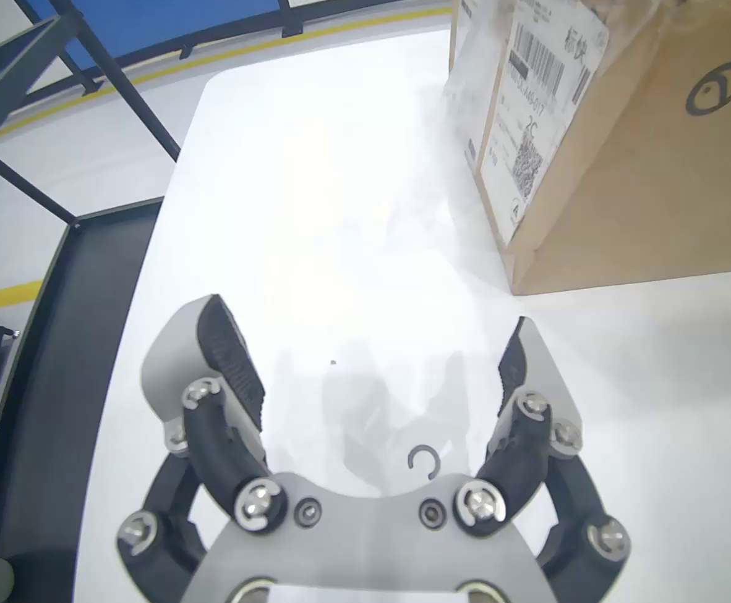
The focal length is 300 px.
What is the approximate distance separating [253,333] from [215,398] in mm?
147

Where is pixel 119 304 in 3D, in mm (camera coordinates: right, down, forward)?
(-479, 6, 561)

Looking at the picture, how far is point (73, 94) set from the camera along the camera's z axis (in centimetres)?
191.9

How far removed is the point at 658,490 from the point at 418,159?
0.288 metres

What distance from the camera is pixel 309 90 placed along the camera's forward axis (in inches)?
13.62

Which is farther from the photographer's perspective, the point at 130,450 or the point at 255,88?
the point at 255,88

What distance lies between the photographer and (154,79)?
183.5 cm

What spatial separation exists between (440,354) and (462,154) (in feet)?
0.614

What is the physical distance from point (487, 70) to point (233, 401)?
22.3cm

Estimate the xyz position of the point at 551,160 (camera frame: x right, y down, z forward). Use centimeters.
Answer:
(8.2, -6.2, 12.6)

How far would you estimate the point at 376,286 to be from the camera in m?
0.221

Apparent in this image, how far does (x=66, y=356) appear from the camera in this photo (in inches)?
20.82

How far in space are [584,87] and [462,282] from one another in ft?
0.423

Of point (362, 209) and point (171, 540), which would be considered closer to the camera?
point (171, 540)

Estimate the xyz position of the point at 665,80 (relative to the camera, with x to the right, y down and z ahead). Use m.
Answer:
(0.092, -0.068, 0.078)

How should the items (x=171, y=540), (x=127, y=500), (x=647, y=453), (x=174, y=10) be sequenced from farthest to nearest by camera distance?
(x=174, y=10), (x=127, y=500), (x=647, y=453), (x=171, y=540)

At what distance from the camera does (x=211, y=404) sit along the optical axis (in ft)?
0.247

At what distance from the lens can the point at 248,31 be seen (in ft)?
6.083

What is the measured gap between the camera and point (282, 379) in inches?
7.82

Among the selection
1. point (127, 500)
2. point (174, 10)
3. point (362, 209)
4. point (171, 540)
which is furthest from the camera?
point (174, 10)

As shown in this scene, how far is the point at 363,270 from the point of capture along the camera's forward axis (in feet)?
0.749

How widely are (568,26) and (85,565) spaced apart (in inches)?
14.54

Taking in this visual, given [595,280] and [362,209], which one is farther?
[362,209]
